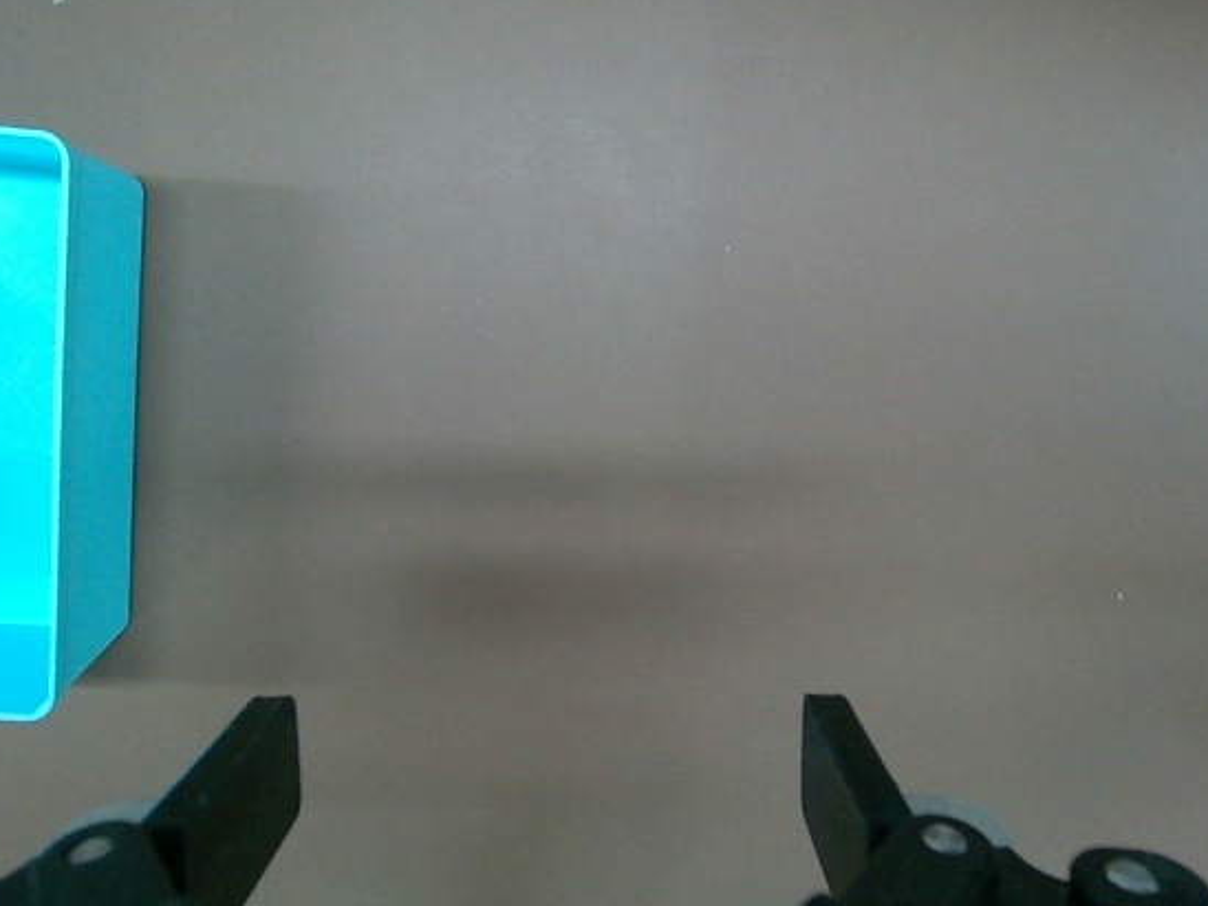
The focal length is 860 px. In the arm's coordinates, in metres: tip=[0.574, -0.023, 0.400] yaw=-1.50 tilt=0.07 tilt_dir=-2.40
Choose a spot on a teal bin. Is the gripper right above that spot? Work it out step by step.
Teal bin: at (93, 422)
Where the gripper would land: (565, 396)
Error right in the image ≈ -0.272 m
Error up in the image ≈ 0.002 m
Image right, in the arm's axes = (cos(yaw), sin(yaw)) = (cos(-1.50), sin(-1.50)) = (0.071, -0.997)
Image up, in the arm's axes = (-sin(yaw), cos(yaw)) = (0.997, 0.071)
Move = error right × image right + error up × image up = -0.272 × (0.071, -0.997) + 0.002 × (0.997, 0.071) = (-0.017, 0.271) m
Goal = tip + move = (0.574, -0.023) + (-0.017, 0.271) = (0.557, 0.248) m
Distance to move = √((-0.017)² + 0.271²) = 0.272 m
Lined up (within 0.02 m)? 0.272 ≥ 0.02, so no
